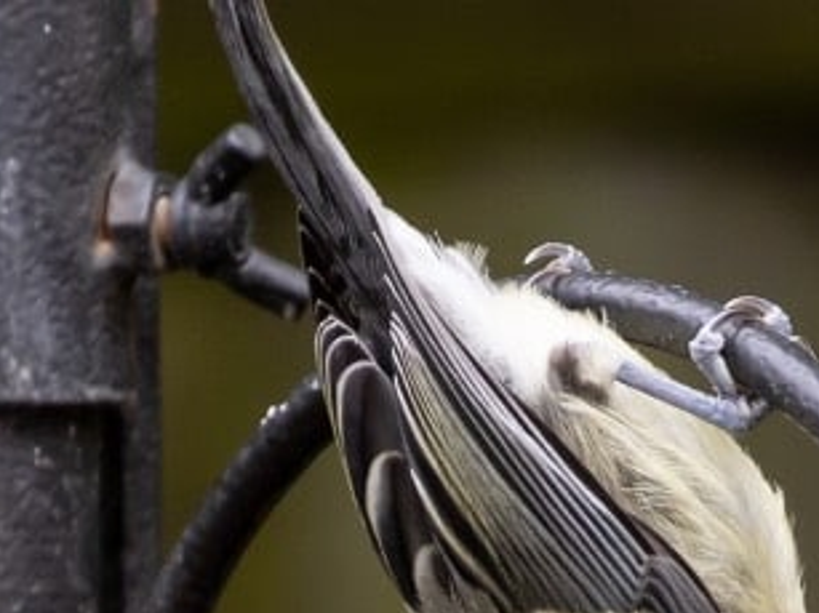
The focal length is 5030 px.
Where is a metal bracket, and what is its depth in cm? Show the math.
Position in the image: (201, 225)
Opposite edges: (116, 177), (308, 283)
Apparent size = sqrt((308 - 116)^2 + (283 - 177)^2) = 219 px
Physical size ≈ 2.6 cm
Depth = focal length * physical size / apparent size = 5030 * 2.6 / 219 = 59.7 cm
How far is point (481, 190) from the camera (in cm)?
77.5
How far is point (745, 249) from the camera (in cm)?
76.0
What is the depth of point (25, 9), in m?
0.597
